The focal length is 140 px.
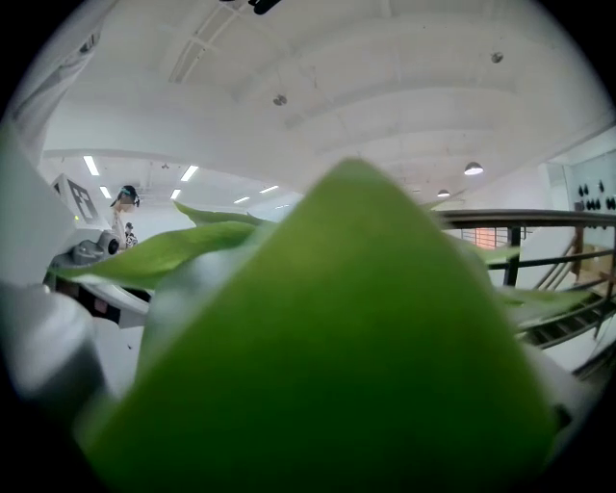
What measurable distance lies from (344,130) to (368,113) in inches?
31.17

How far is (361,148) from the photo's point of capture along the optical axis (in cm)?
386.2

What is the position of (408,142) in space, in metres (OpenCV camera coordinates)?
(2.744, -2.878, 3.203)

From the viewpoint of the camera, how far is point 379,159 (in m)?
4.27

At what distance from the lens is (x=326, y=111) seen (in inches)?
100.98

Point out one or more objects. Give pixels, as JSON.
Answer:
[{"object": "blurred leaf", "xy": [356, 366]}]

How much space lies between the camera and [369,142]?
355.8 cm

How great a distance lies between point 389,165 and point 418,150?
1.18 m

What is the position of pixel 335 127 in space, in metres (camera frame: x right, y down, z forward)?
(0.570, -2.917, 3.090)

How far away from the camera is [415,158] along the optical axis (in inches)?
151.83

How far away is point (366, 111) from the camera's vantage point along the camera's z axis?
8.124 feet

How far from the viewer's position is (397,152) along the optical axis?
12.438 feet

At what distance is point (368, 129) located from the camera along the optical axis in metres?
3.05
